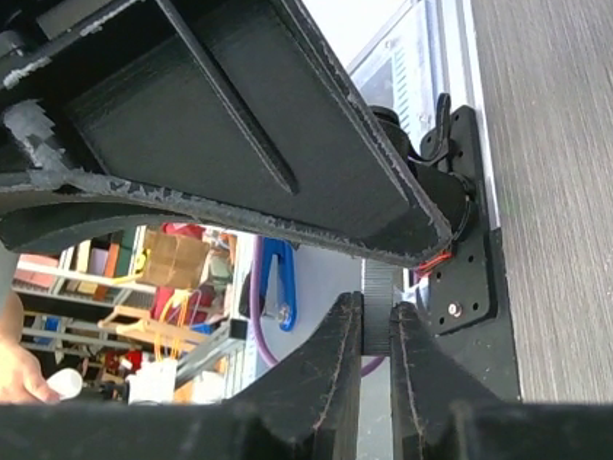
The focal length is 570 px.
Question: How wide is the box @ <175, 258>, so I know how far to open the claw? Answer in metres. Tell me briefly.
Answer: 0.22 m or so.

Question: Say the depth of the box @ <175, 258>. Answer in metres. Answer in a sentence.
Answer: It's about 2.26 m away.

